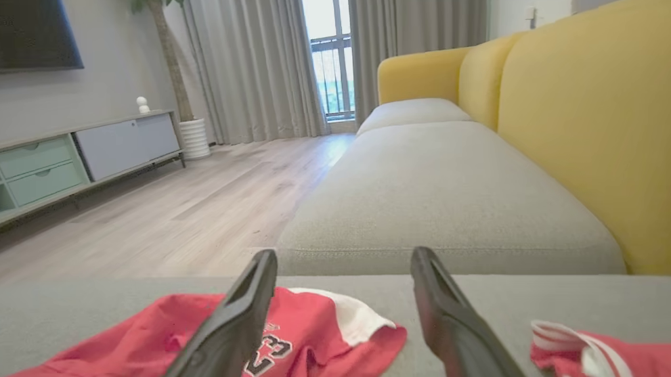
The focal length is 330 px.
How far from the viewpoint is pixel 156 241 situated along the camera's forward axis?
1515 millimetres

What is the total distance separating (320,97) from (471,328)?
3.807m

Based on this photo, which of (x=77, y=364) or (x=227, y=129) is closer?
(x=77, y=364)

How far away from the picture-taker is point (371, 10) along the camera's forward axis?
3376 millimetres

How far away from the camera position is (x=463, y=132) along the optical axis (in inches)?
46.08

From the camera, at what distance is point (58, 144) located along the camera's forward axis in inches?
77.07

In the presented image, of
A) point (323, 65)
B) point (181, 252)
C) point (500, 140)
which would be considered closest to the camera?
point (500, 140)

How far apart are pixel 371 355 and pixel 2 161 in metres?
2.245

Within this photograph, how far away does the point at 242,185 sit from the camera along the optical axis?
2251 millimetres

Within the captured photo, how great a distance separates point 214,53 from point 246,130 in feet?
2.778

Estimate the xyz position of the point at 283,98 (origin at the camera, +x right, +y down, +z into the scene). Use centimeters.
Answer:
(-57.0, -97.0, 380.0)

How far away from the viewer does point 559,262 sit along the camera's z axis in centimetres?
45.6

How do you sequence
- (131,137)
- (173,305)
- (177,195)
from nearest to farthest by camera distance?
1. (173,305)
2. (177,195)
3. (131,137)

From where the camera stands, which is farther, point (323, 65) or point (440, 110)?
point (323, 65)

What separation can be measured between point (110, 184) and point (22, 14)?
1.232 metres

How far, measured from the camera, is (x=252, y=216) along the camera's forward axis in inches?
65.74

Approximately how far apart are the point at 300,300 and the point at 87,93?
9.919 feet

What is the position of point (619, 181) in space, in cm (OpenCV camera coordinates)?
(45.4, -1.3, 52.2)

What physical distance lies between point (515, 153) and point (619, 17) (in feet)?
1.112

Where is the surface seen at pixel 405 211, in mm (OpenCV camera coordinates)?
(121, 40, 574)

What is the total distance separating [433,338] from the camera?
0.259 ft

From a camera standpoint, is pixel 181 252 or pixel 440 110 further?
pixel 440 110

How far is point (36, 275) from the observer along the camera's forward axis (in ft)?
4.400
